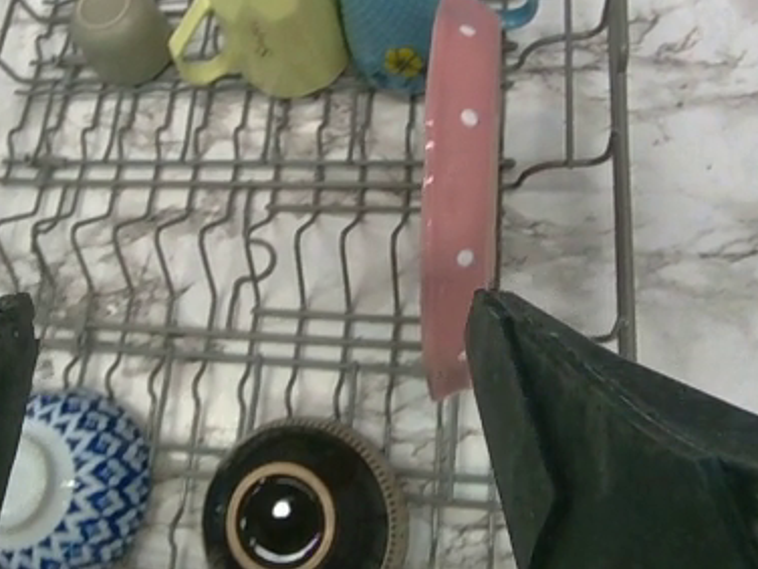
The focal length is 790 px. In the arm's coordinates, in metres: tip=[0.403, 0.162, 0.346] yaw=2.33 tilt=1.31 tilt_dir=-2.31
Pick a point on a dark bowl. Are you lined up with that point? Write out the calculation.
Dark bowl: pixel (305, 505)
Spot straight below the gripper: (427, 483)
Offset right in the picture ≈ -0.052 m
Offset up in the picture ≈ -0.014 m
Picture right, in the arm's axes = (cos(yaw), sin(yaw)) = (cos(2.33), sin(2.33)) = (-0.688, 0.725)
Picture up, in the arm's axes = (-sin(yaw), cos(yaw)) = (-0.725, -0.688)
Move = offset right * picture right + offset up * picture up = -0.052 * (-0.688, 0.725) + (-0.014) * (-0.725, -0.688) = (0.046, -0.028) m
Target = tip + move = (0.403, 0.162) + (0.046, -0.028) = (0.449, 0.134) m
Length of the move = sqrt(0.046^2 + (-0.028)^2) = 0.054 m
Lined up (within 0.02 m)? 0.054 >= 0.02, so no
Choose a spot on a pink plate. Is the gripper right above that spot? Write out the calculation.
Pink plate: pixel (466, 61)
Spot straight below the gripper: (427, 483)
Offset right in the picture ≈ 0.045 m
Offset up in the picture ≈ 0.139 m
Picture right, in the arm's axes = (cos(yaw), sin(yaw)) = (cos(2.33), sin(2.33)) = (-0.688, 0.725)
Picture up, in the arm's axes = (-sin(yaw), cos(yaw)) = (-0.725, -0.688)
Move = offset right * picture right + offset up * picture up = 0.045 * (-0.688, 0.725) + 0.139 * (-0.725, -0.688) = (-0.132, -0.063) m
Target = tip + move = (0.403, 0.162) + (-0.132, -0.063) = (0.271, 0.099) m
Length of the move = sqrt((-0.132)^2 + (-0.063)^2) = 0.146 m
Lined up (within 0.02 m)? 0.146 >= 0.02, so no
